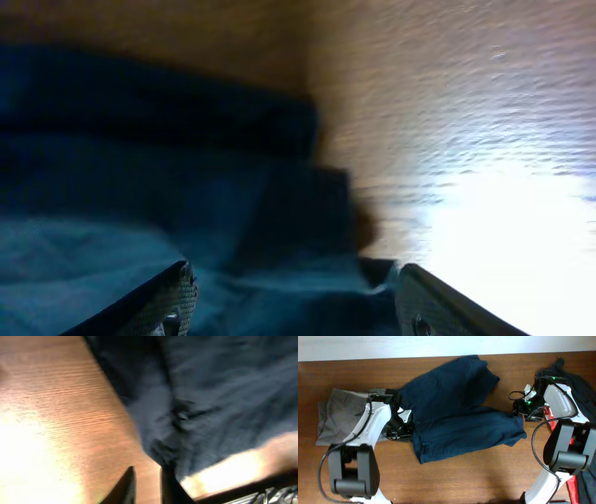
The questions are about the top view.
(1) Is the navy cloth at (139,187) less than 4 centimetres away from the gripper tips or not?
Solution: No
